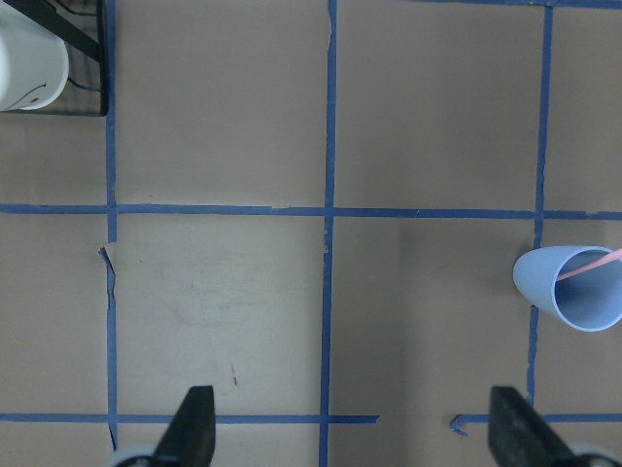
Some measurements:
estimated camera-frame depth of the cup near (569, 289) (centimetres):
50.0
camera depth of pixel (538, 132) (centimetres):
51.1
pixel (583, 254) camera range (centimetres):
46.1
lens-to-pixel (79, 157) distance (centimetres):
49.5
